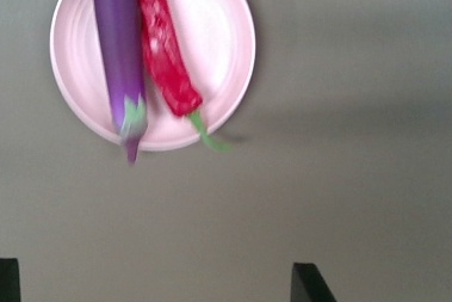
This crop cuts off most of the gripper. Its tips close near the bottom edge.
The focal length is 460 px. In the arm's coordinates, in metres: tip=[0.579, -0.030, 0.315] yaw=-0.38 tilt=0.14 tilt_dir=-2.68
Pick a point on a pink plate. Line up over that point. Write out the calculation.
Pink plate: pixel (209, 5)
Going straight down, the gripper lands at: (201, 121)
Gap right in the image ≈ 0.008 m
Gap up in the image ≈ 0.111 m
Image right, in the arm's axes = (cos(yaw), sin(yaw)) = (cos(-0.38), sin(-0.38)) = (0.929, -0.371)
Image up, in the arm's axes = (-sin(yaw), cos(yaw)) = (0.371, 0.929)
Move = gap right × image right + gap up × image up = 0.008 × (0.929, -0.371) + 0.111 × (0.371, 0.929) = (0.049, 0.100) m
Goal = tip + move = (0.579, -0.030) + (0.049, 0.100) = (0.628, 0.070) m
Distance to move = √(0.049² + 0.100²) = 0.111 m
Already lined up (within 0.02 m)? 0.111 ≥ 0.02, so no
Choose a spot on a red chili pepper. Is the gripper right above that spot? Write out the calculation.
Red chili pepper: pixel (163, 62)
Going straight down, the gripper lands at: (201, 121)
Gap right in the image ≈ -0.034 m
Gap up in the image ≈ 0.060 m
Image right, in the arm's axes = (cos(yaw), sin(yaw)) = (cos(-0.38), sin(-0.38)) = (0.929, -0.371)
Image up, in the arm's axes = (-sin(yaw), cos(yaw)) = (0.371, 0.929)
Move = gap right × image right + gap up × image up = -0.034 × (0.929, -0.371) + 0.060 × (0.371, 0.929) = (-0.009, 0.068) m
Goal = tip + move = (0.579, -0.030) + (-0.009, 0.068) = (0.570, 0.038) m
Distance to move = √((-0.009)² + 0.068²) = 0.069 m
Lined up (within 0.02 m)? 0.069 ≥ 0.02, so no
